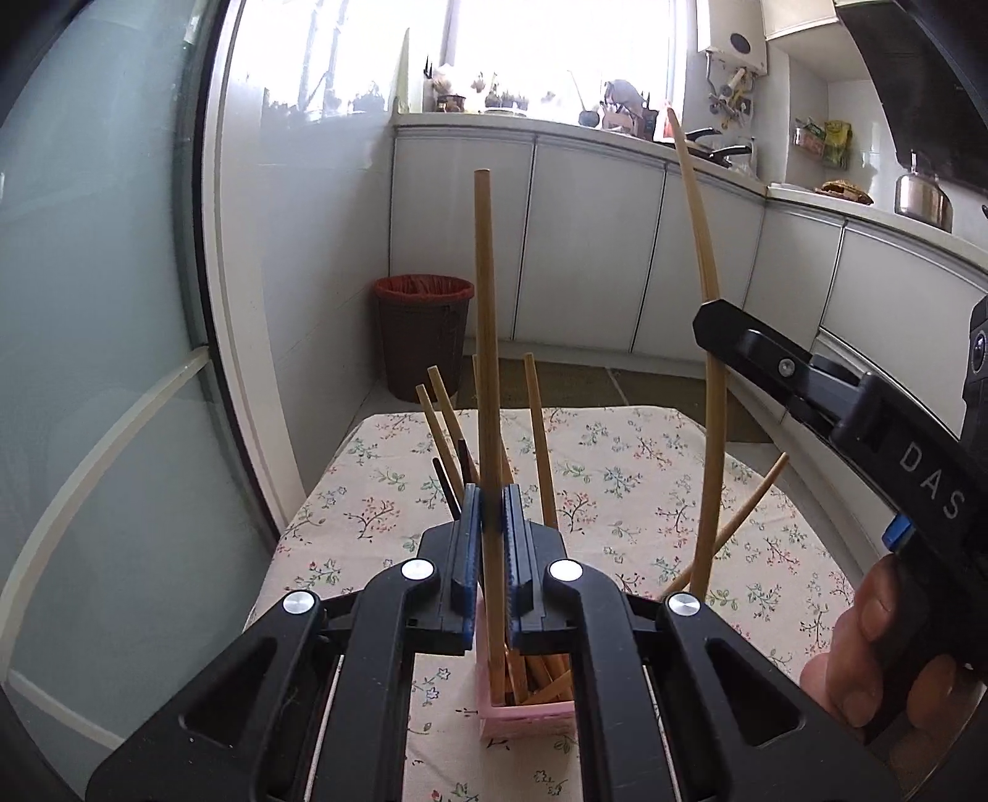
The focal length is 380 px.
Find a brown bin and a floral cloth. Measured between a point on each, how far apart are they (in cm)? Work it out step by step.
Brown bin: pixel (423, 333), depth ~ 89.9 cm
Floral cloth: pixel (624, 487), depth ~ 41.1 cm
Gap across the image ~ 41.5 cm
Depth gap = 89.9 - 41.1 = 48.8 cm
Straight-line distance = sqrt(gap across the image**2 + depth gap**2) = sqrt(41.5**2 + 48.8**2) = 64.1 cm
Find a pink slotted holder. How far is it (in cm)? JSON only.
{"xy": [528, 719], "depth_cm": 13.6}
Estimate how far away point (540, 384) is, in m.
1.147
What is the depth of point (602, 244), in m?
1.040
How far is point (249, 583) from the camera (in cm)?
27.7
